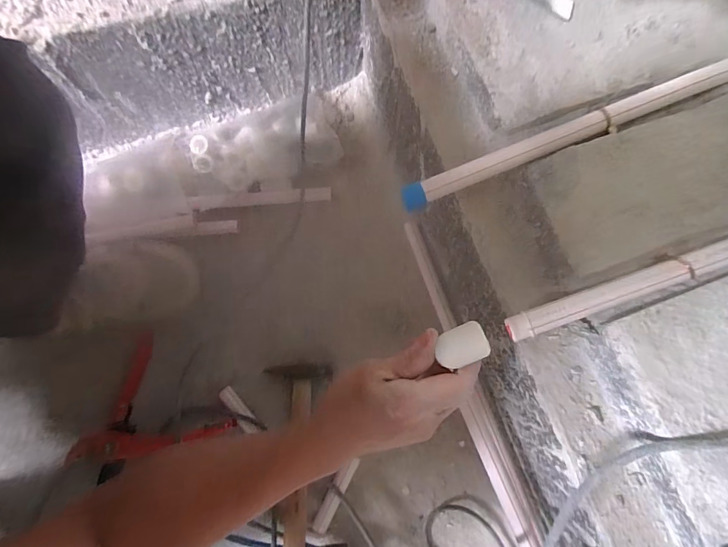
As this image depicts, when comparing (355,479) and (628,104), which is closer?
(628,104)

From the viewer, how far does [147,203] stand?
609 millimetres

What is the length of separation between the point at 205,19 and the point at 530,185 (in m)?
0.413

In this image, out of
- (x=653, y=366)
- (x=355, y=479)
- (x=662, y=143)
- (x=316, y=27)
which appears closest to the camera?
(x=653, y=366)

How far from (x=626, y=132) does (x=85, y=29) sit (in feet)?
1.854

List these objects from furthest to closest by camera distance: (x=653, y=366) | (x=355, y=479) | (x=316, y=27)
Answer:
(x=355, y=479) > (x=316, y=27) > (x=653, y=366)

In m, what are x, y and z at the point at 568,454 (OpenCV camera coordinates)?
(0.177, 0.154, 0.339)

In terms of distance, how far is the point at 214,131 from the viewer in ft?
2.037

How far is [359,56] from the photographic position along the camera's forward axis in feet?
1.923

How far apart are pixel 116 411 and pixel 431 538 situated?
1.515 feet

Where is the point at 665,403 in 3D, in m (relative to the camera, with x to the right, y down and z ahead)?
(0.230, 0.098, 0.292)

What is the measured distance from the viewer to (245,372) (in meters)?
0.608

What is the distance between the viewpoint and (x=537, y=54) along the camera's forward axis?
0.353 m

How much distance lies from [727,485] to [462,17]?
459 mm

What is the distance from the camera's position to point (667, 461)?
29.1 cm

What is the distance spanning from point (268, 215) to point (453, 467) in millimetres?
451

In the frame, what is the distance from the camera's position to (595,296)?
1.041 feet

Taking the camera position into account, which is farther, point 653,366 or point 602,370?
point 602,370

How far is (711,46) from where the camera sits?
34.8 cm

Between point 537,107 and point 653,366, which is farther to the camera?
point 537,107

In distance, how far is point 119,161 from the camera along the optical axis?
61.7cm

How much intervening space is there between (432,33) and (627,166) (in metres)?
0.256

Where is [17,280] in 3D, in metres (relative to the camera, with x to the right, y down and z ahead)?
(-0.282, 0.004, 0.356)
